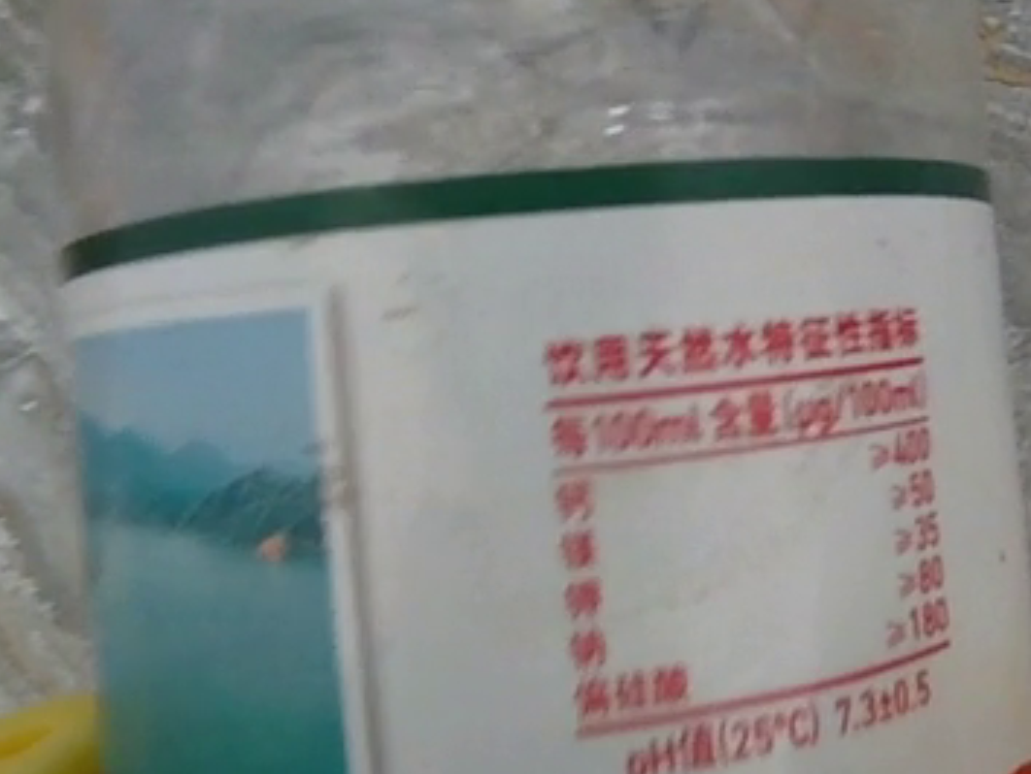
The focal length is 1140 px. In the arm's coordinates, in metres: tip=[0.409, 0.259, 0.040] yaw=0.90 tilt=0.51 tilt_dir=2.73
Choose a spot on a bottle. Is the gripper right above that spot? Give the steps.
Bottle: pixel (560, 583)
Spot straight below the gripper: (698, 731)
Error right in the image: about -0.002 m
Error up in the image: about 0.019 m
Image right, in the arm's axes = (cos(yaw), sin(yaw)) = (cos(0.90), sin(0.90)) = (0.622, 0.783)
Image up, in the arm's axes = (-sin(yaw), cos(yaw)) = (-0.783, 0.622)
Move = error right * image right + error up * image up = -0.002 * (0.622, 0.783) + 0.019 * (-0.783, 0.622) = (-0.016, 0.010) m
Target = tip + move = (0.409, 0.259) + (-0.016, 0.010) = (0.393, 0.269) m
Distance to move = sqrt((-0.016)^2 + 0.010^2) = 0.019 m
Lined up (within 0.02 m)? 0.019 < 0.02, so yes
